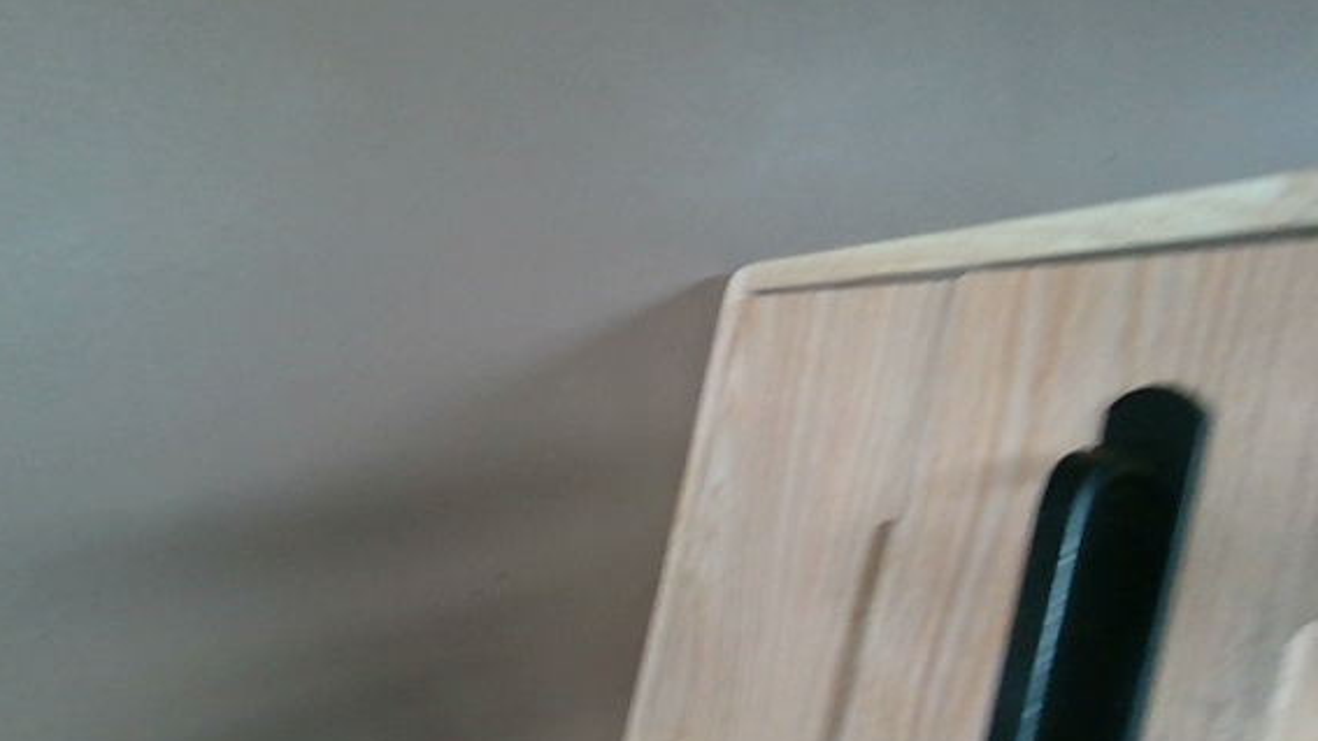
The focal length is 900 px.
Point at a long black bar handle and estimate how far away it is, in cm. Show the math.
Location: (1114, 512)
Edge pixels: (1000, 679), (1143, 711)
Apparent span = √((1143 - 1000)² + (711 - 679)²) = 147 px
True span ≈ 3.6 cm
Distance = focal length · true span / apparent span = 900 · 3.6 / 147 = 22.0 cm
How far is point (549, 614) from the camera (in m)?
0.451
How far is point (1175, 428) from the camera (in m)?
0.232
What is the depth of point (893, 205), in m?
0.500
